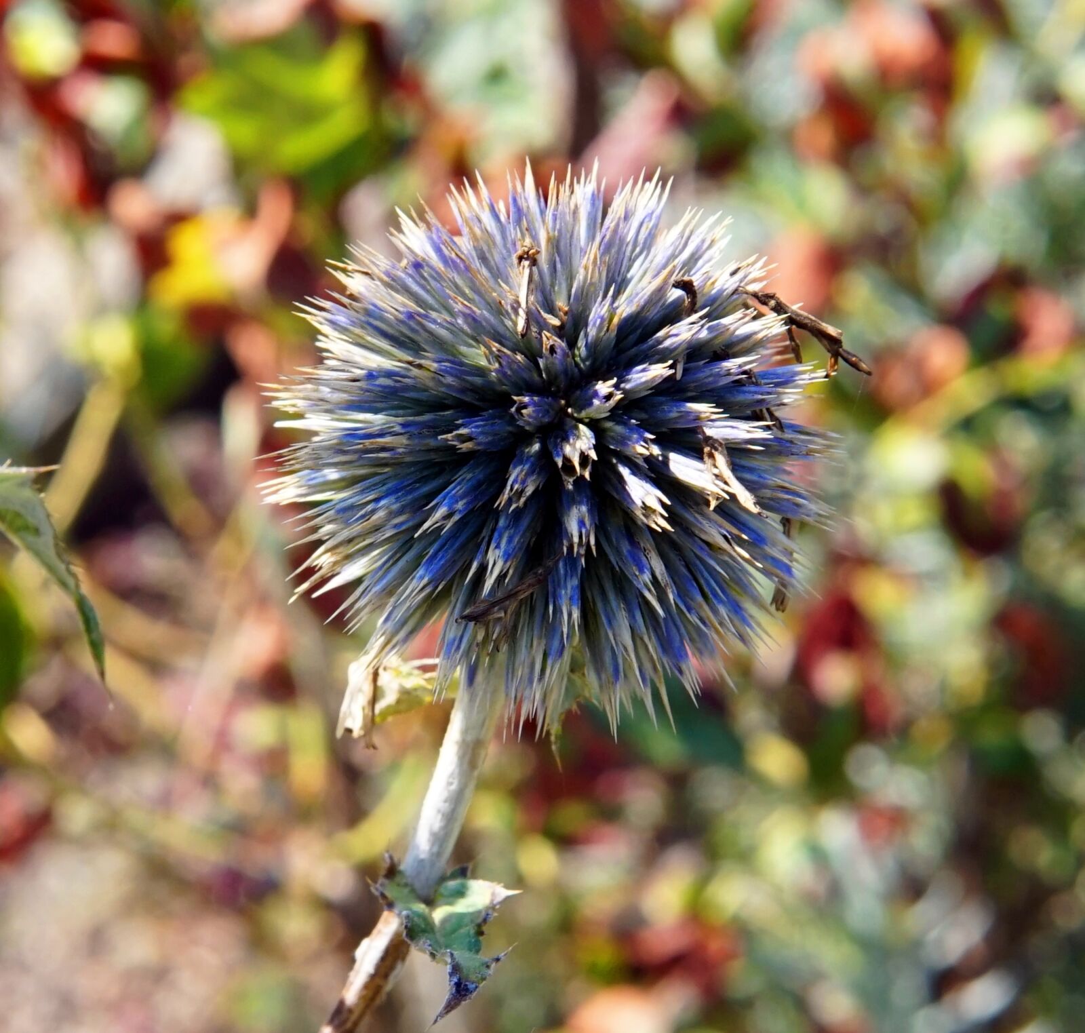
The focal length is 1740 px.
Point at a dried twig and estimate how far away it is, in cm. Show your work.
Position in the image: (811, 327)
Edge pixels: (739, 287), (869, 376)
Size in the image = sqrt((869 - 739)^2 + (376 - 287)^2) = 158 px
Actual size: about 1.3 cm
Depth = focal length * actual size / size in the image = 1740 * 1.3 / 158 = 14.3 cm
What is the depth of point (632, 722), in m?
0.219
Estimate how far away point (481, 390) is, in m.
0.152
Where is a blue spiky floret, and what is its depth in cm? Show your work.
Position in the image: (553, 446)
Edge pixels: (453, 195), (661, 689)
Size in the image = sqrt((661 - 453)^2 + (689 - 195)^2) = 536 px
Actual size: about 4.7 cm
Depth = focal length * actual size / size in the image = 1740 * 4.7 / 536 = 15.3 cm
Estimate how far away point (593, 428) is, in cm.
15.0
